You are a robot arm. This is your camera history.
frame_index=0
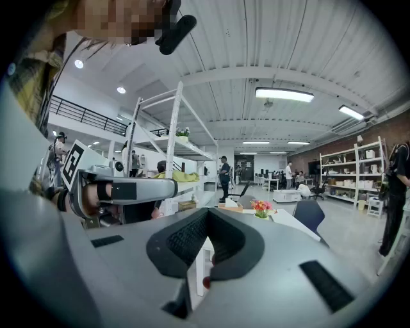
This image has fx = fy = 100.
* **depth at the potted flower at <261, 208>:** 0.6 m.
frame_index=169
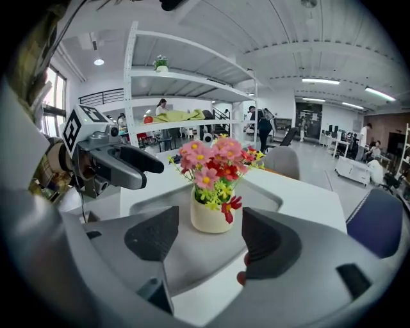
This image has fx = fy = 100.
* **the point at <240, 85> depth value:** 1.8 m.
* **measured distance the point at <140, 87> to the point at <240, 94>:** 1.3 m.
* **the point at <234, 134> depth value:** 2.3 m.
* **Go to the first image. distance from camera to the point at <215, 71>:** 1.4 m.
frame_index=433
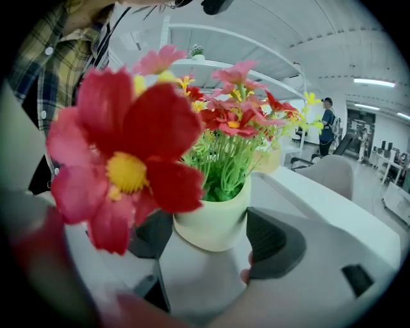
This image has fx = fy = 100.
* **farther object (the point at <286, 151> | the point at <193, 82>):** The point at <286, 151>.
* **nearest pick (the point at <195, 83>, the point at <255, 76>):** The point at <255, 76>.
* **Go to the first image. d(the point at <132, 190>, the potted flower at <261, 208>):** 0.8 m.
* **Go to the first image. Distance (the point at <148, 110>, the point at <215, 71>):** 1.4 m.
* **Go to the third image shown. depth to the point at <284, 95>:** 1.1 m.
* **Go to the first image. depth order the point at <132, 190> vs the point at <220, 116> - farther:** The point at <220, 116>.
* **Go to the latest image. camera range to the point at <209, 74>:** 0.8 m.
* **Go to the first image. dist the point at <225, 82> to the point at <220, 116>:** 1.4 m.
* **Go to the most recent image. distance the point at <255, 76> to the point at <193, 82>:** 0.7 m.
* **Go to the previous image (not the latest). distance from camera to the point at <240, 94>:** 1.3 m.
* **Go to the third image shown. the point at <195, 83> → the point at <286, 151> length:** 1.6 m.
